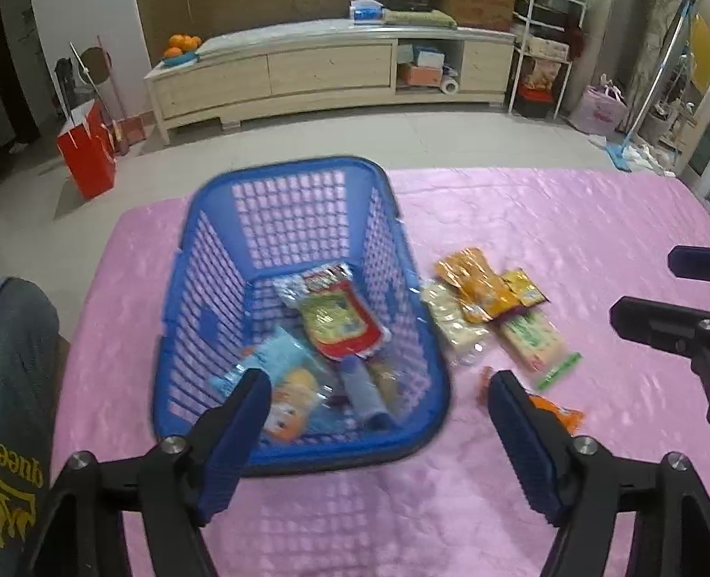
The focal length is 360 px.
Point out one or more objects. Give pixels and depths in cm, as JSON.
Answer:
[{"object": "small bluish packet", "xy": [362, 389], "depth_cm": 23.8}, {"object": "blue basket", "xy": [187, 352], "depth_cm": 23.8}, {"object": "light blue packet", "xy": [280, 362], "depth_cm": 26.7}, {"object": "pink bench", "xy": [573, 250], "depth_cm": 41.7}]

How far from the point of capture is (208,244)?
12.17 inches

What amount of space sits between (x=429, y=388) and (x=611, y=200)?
0.53 meters

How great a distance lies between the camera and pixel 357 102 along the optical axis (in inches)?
58.75

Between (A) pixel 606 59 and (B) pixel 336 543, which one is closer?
(B) pixel 336 543

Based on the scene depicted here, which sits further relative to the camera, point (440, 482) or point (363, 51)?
point (363, 51)

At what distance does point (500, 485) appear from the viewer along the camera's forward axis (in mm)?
257

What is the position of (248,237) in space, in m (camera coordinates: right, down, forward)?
(-0.115, -0.054, 0.368)

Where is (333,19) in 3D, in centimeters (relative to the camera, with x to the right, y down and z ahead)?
(-12.8, -129.8, 135.3)

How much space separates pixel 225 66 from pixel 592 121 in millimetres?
1834

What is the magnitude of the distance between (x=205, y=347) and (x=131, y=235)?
0.32 meters

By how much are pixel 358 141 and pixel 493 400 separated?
142.6cm

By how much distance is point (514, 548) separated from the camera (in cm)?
22.0

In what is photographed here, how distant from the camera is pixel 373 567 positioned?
22.2 centimetres

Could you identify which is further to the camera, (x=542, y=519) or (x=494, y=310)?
(x=494, y=310)

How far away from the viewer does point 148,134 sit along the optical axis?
157.3cm

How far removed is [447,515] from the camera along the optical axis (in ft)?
0.81

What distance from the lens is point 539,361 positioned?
315 millimetres
